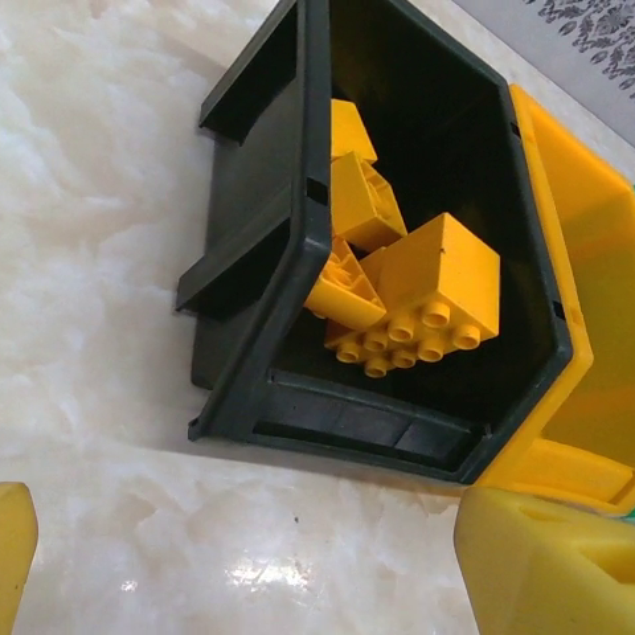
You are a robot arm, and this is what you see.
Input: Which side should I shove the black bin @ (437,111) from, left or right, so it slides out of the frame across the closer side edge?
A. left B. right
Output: A
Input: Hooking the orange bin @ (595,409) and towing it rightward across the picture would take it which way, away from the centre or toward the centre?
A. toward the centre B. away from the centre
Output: B
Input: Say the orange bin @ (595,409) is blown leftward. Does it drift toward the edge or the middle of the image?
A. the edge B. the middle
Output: B
